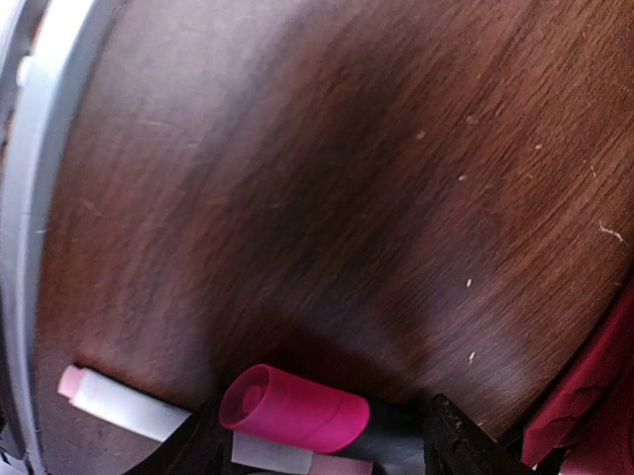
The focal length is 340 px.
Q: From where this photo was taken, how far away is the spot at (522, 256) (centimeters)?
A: 7.4 cm.
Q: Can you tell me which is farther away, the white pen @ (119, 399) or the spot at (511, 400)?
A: The spot at (511, 400).
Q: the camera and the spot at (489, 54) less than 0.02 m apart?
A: No.
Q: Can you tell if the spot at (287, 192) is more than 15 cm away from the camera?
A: No.
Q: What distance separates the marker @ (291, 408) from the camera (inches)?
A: 2.8 in.
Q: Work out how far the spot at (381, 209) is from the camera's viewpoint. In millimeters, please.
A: 64 mm.
